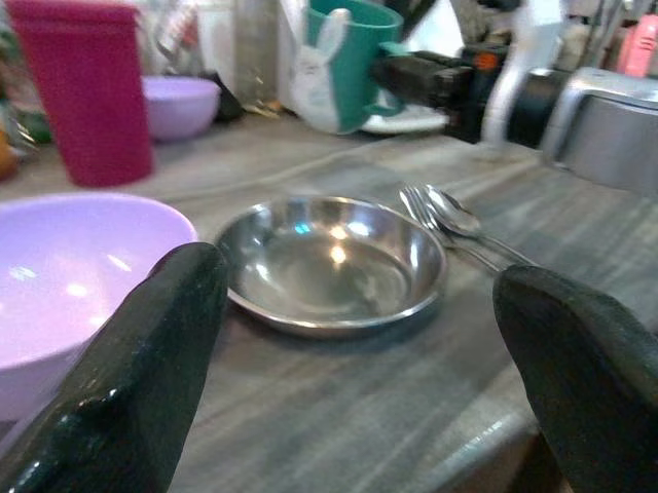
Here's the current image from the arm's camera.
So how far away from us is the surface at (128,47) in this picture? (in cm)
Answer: 37.1 centimetres
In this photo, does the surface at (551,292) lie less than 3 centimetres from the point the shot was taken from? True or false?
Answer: false
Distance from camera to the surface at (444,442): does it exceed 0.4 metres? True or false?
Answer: false
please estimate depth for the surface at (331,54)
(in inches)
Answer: 10.6 inches
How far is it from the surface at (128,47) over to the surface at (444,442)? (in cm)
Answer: 40.2 centimetres
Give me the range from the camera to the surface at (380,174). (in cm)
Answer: 48.7 centimetres
